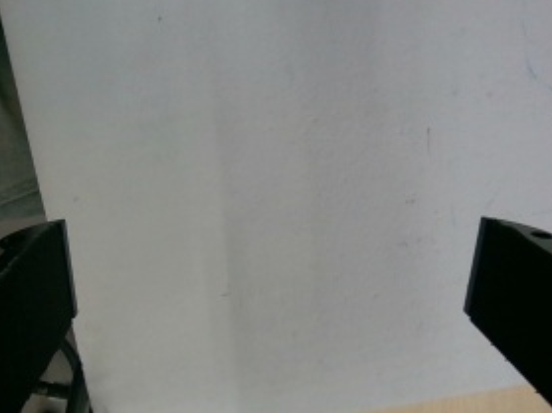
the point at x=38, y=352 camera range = 8 centimeters
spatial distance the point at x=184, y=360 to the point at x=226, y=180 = 12 centimeters
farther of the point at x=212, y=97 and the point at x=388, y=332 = the point at x=388, y=332
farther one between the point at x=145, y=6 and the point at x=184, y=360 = the point at x=184, y=360
